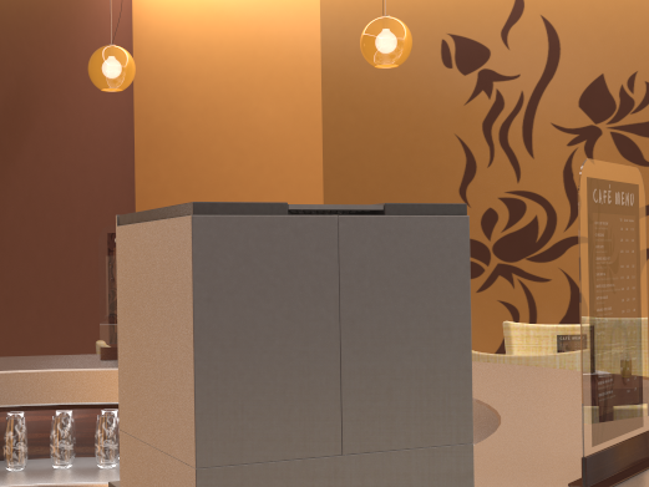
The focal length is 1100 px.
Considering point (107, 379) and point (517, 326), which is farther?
point (517, 326)

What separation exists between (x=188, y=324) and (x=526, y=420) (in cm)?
119

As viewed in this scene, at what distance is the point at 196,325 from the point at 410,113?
6.82 meters

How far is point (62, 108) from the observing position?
7409 mm

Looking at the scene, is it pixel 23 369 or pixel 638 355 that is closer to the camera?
pixel 638 355

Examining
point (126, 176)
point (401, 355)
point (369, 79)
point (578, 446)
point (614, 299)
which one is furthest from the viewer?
point (126, 176)

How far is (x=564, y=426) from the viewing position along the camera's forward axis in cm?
191

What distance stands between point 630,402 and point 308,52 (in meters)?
6.56

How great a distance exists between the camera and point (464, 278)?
102cm

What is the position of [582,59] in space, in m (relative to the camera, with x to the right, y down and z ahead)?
(1.66, -1.19, 7.24)

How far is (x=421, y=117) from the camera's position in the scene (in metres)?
7.60

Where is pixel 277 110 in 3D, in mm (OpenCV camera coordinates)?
(-343, -960, 7958)

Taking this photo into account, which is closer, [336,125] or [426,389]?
[426,389]

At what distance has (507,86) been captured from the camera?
7404 mm

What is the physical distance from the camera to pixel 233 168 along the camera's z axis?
807 cm

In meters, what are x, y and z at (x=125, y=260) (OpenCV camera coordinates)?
(-0.20, 0.02, 1.10)

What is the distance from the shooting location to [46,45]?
7.23m

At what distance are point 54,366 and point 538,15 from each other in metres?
5.07

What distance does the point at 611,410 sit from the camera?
1.47 m

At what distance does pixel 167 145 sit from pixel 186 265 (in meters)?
7.45

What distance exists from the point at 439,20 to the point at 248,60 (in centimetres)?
142

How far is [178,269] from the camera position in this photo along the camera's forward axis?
3.10 ft

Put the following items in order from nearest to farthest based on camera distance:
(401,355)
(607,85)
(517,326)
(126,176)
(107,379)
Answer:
1. (401,355)
2. (107,379)
3. (517,326)
4. (607,85)
5. (126,176)
